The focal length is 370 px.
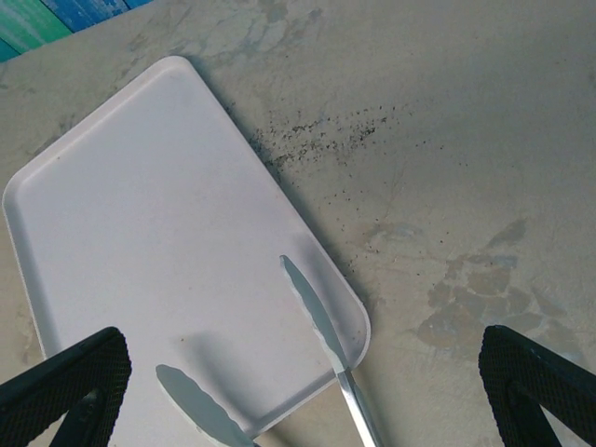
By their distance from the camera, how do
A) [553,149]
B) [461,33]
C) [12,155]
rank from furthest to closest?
1. [12,155]
2. [461,33]
3. [553,149]

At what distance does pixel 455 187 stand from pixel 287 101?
0.179m

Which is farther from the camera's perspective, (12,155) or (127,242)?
(12,155)

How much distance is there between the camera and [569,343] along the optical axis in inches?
9.48

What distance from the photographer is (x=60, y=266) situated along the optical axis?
0.376m

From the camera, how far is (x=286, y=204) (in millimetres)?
323

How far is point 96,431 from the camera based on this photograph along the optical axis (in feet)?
0.269

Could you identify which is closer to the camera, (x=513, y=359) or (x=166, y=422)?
(x=513, y=359)

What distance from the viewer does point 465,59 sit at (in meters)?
0.322

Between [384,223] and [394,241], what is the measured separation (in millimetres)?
17

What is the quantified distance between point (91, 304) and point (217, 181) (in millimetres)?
171

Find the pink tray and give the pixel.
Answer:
(140, 232)

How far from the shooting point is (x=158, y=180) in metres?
0.374

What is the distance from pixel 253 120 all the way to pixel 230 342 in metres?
0.211

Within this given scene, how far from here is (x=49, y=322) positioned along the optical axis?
359 mm

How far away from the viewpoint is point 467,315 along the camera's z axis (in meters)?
0.263

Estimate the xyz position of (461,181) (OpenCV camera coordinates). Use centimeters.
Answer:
(13.1, -3.2, 29.2)

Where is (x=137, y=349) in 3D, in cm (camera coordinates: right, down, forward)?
(-14.4, 11.5, 32.4)
